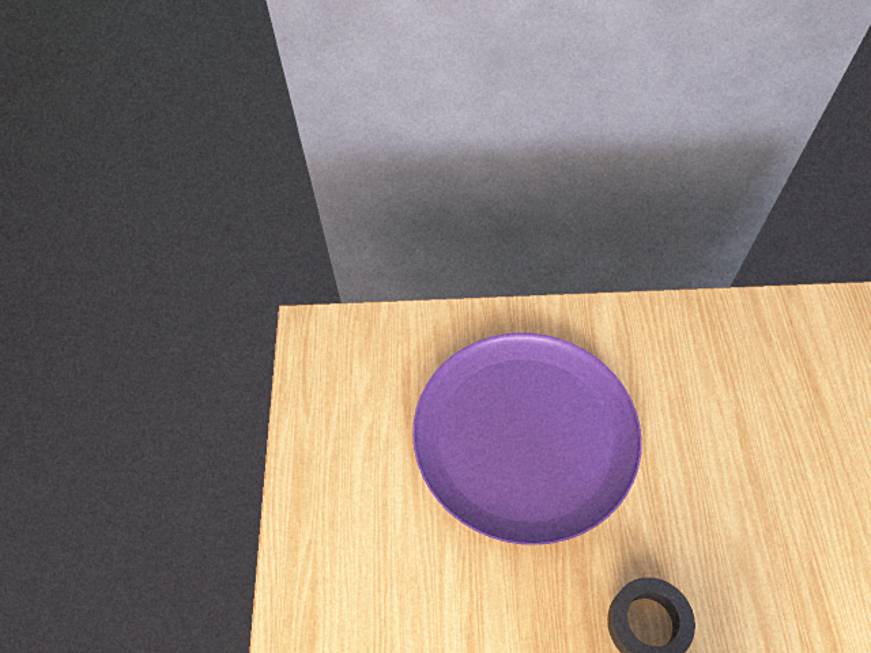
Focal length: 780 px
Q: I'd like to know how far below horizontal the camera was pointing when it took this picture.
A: 59°.
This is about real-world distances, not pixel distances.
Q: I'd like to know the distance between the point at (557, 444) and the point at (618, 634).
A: 13.5 centimeters.
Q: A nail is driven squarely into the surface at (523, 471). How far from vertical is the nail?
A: 0°.
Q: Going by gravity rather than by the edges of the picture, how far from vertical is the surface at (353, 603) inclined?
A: 90°.
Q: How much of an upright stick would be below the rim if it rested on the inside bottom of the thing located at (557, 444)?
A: 1.0 centimeters.
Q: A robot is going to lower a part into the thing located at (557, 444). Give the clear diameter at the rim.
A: 16.0 centimeters.
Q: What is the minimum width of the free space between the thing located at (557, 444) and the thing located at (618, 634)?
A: 4.1 centimeters.
